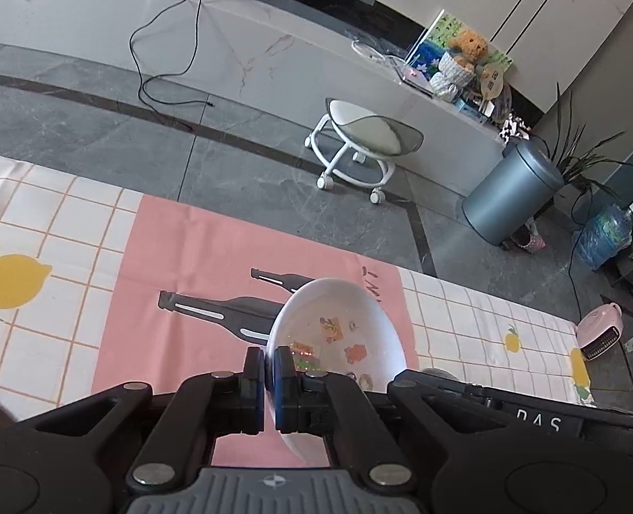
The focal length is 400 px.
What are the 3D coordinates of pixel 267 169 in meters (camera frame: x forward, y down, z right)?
(1.128, -0.250, -0.138)

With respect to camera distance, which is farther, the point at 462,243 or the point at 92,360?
the point at 462,243

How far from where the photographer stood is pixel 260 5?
1.17 metres

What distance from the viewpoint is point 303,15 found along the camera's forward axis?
1.28 meters

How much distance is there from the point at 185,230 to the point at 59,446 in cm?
31.1

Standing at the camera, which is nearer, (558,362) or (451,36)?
(558,362)

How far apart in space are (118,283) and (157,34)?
3.576 ft

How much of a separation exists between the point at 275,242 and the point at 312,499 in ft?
1.15

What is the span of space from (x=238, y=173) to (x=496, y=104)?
1.13 meters

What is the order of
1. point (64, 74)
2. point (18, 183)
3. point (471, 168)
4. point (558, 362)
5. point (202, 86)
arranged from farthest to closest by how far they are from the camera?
1. point (471, 168)
2. point (202, 86)
3. point (64, 74)
4. point (558, 362)
5. point (18, 183)

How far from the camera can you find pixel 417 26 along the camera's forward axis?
4.397 ft

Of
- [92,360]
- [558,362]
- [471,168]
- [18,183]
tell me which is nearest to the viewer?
[92,360]

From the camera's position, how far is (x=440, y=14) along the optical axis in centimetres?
126.3

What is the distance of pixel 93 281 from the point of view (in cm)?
27.9

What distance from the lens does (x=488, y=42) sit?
1325 millimetres

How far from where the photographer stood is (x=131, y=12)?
96.9 centimetres

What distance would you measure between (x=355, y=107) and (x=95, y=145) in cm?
76.6

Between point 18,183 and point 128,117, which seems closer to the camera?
point 18,183

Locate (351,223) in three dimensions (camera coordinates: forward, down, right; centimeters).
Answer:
(115.9, -9.8, 10.0)

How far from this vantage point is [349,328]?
0.20 m

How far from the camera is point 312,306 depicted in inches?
7.50

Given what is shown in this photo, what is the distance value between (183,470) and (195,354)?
0.24 meters

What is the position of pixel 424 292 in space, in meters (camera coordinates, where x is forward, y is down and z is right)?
(0.468, 0.041, 0.129)
